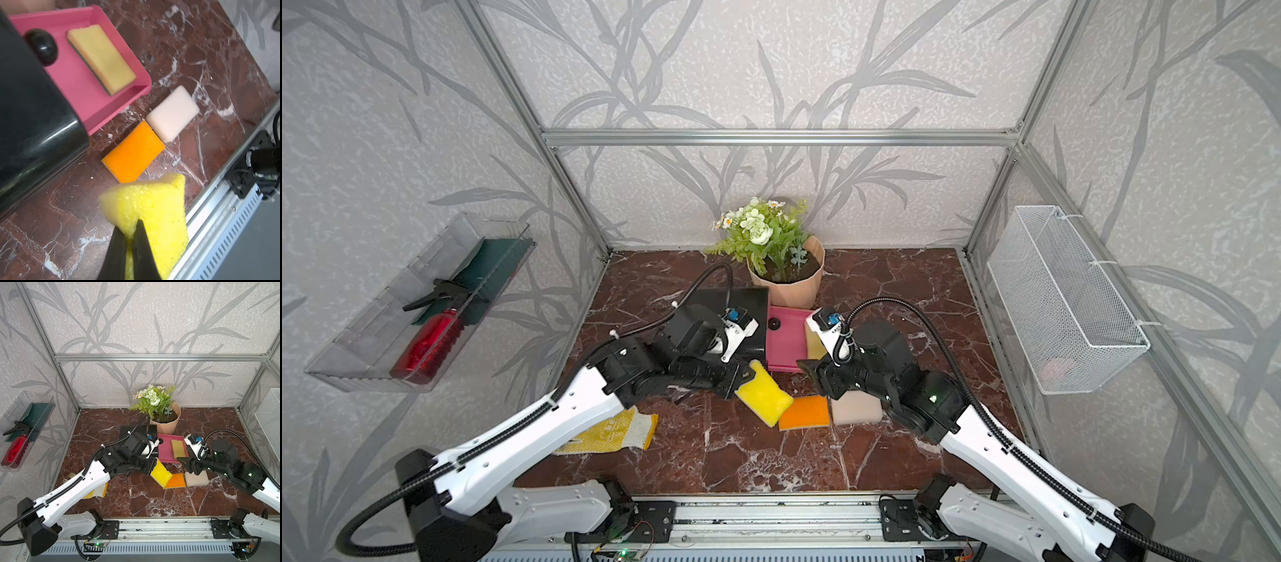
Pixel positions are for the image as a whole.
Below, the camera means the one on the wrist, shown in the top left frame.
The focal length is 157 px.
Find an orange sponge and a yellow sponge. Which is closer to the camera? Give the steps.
Orange sponge: pixel (134, 151), depth ≈ 30.2 cm
Yellow sponge: pixel (152, 201), depth ≈ 10.1 cm
Comparison: 10.1 < 30.2
Closer to the camera: yellow sponge
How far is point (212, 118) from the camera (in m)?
0.403
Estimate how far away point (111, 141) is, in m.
0.312
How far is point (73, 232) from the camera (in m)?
0.266
